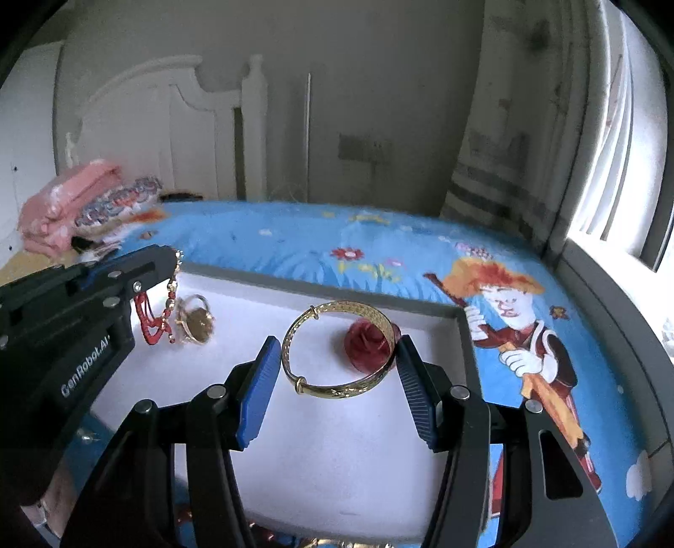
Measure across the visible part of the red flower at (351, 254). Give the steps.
True size ≈ 4.2 cm
Edge pixels: (330, 254), (364, 254)
Size in the image = 364 − 330 = 34 px
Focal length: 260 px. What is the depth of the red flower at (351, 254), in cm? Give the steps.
Depth = focal length × true size / size in the image = 260 × 4.2 / 34 = 32.1 cm
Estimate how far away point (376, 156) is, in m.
0.819
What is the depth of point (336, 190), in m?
0.903
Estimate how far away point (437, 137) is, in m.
0.743
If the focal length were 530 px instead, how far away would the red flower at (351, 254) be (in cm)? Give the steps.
Depth = focal length × true size / size in the image = 530 × 4.2 / 34 = 65.5 cm
